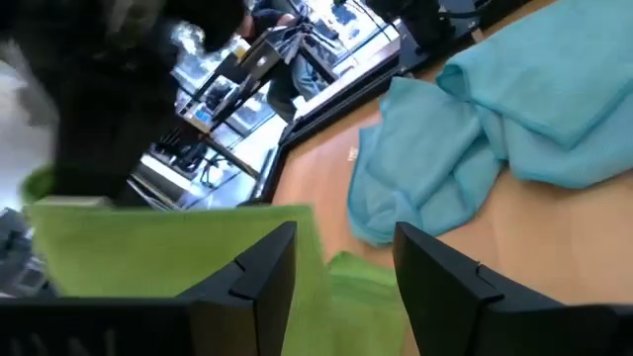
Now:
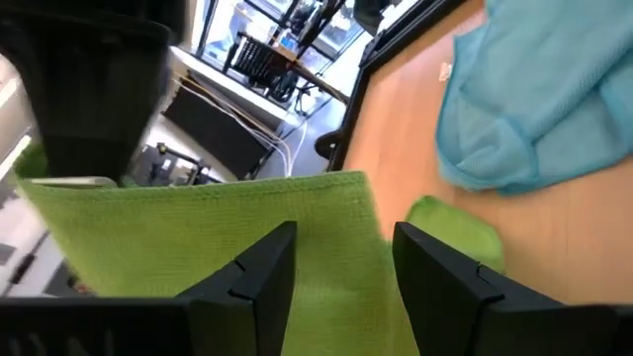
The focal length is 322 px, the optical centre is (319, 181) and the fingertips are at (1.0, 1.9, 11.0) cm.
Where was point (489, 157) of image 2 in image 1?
[389, 218]
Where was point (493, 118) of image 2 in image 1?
[390, 190]
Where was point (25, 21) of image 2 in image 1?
[80, 83]
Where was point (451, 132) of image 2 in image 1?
[360, 198]
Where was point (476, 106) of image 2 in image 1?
[377, 180]
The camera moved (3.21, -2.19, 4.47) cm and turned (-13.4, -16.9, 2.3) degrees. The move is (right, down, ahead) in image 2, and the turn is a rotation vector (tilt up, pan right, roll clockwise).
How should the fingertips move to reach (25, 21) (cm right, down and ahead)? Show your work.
Same point in image 1: (80, 83)
Lens distortion: small
With the camera's turn undone = (80, 83) rotated by (13.4, 16.9, -2.3) degrees = (185, 24)
Disparity in x = 185 - 25 = 160 px
Pixels from centre = 185 - 319 = -134 px
Depth = (focal length * move right - pixels from centre * move ahead) / disparity = (322 * 3.21 - (-134) * 4.47) / 160 = (1033.62 - (-598.98)) / 160 = 1632.6 / 160 = 10.2 cm
Right of the camera = (x - centre x) * depth / focal length = (25 - 319) * 10.2 / 322 = -9.3 cm
Down from the camera = (y - centre y) * depth / focal length = (21 - 181) * 10.2 / 322 = -5.1 cm
Offset = (right, down, depth) - fingertips = (-9.3, -5.1, 10.2) - (1.0, 1.9, 11.0) = (-10.3, -7.0, -0.8) cm
Between the fingers? no
